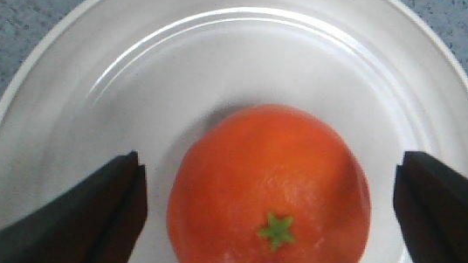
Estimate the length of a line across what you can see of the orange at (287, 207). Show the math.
Actual span: about 6.6 cm
Endpoints: (168, 207), (369, 207)
Span in pixels = 369 - 168 = 201 px
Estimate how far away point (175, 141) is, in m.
0.18
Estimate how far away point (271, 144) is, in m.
0.13
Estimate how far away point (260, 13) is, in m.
0.20
